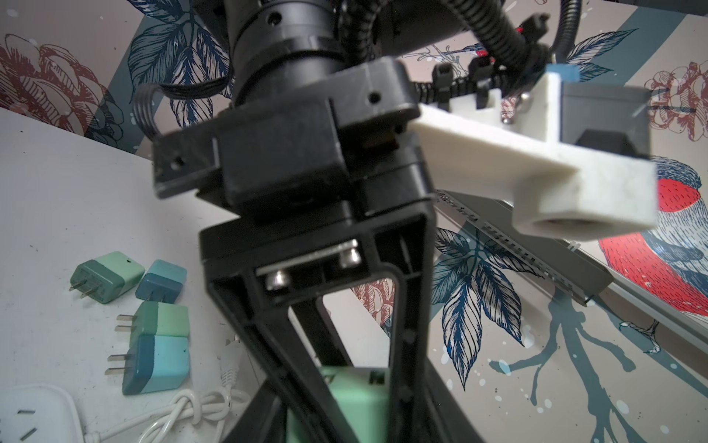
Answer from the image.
At what distance from the camera does the spot at pixel (469,330) appear? In millimeters, please. Roughly is fine. Answer: ~602 mm
Find a green plug. Give the pixel, then the depth in millimeters. Answer: (342,397), 77 mm
I'd like the distance from the camera to the spot at pixel (478,164). In millimeters, please. Roughly is fine. Answer: ~89 mm
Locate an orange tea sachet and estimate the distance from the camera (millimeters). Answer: I can't tell, because I don't see any orange tea sachet.
